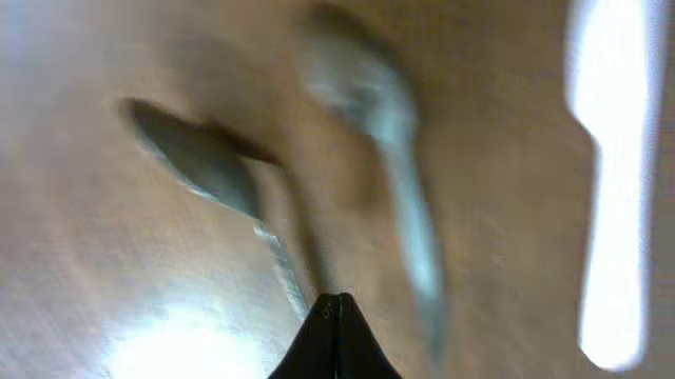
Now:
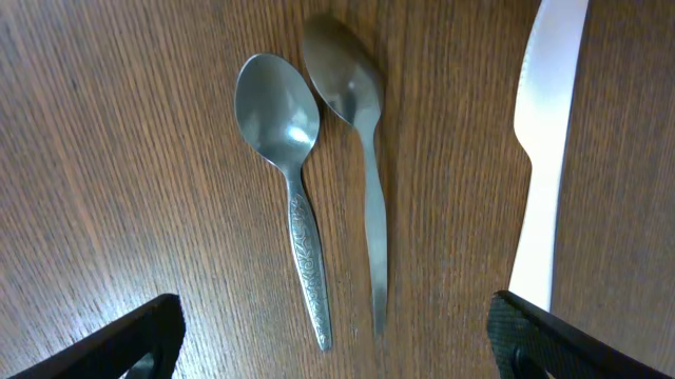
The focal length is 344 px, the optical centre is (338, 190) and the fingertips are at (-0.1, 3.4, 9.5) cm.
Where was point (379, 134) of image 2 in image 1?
[412, 141]
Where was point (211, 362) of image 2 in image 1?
out of view
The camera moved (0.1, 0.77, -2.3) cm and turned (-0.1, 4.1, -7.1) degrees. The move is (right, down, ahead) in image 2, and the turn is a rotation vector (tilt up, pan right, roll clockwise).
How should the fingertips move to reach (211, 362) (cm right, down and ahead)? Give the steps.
Match in image 1: out of view, so can't triangulate
Estimated depth ≈ 15.7 cm
Right of the camera ≈ -5.9 cm
Down from the camera ≈ 8.0 cm
Offset = (right, down, depth) − fingertips = (-5.9, 8.0, 15.7) − (-0.1, 3.4, 9.5) = (-5.8, 4.6, 6.2) cm
Between the fingers? no
